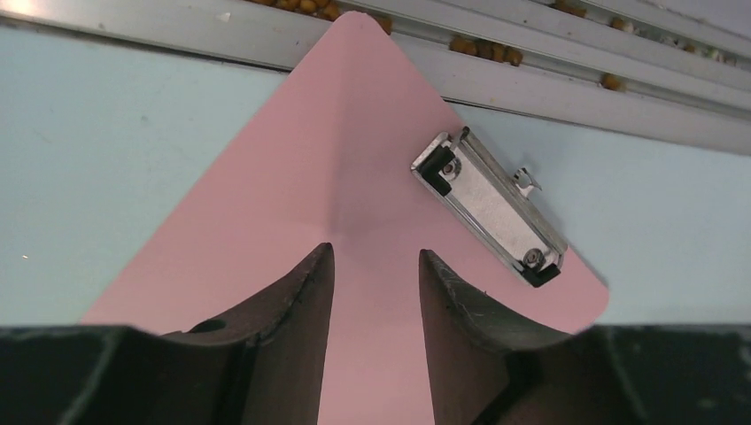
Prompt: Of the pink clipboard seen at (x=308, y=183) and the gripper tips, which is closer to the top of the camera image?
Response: the pink clipboard seen at (x=308, y=183)

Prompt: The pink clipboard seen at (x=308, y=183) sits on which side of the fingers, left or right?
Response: left

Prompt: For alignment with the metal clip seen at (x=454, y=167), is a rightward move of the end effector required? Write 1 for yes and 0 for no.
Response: 1

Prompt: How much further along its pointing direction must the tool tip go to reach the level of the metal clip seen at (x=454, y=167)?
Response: 3.8 cm

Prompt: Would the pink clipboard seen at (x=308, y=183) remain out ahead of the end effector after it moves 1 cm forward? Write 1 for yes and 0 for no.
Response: 1

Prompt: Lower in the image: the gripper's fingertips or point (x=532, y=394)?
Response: point (x=532, y=394)

